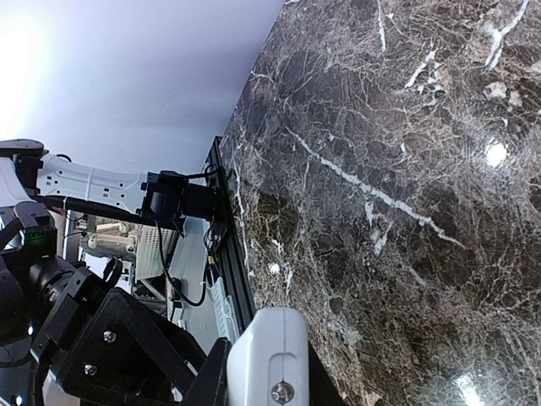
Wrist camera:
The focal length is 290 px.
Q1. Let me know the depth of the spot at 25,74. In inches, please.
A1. 18.0in

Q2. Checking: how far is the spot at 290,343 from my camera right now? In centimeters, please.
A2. 6.7cm

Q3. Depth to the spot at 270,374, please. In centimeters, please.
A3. 6.1cm

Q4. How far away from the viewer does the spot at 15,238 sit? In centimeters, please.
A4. 18.8cm

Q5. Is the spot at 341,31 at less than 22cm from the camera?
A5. no

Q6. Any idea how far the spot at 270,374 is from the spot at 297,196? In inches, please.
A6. 10.2in

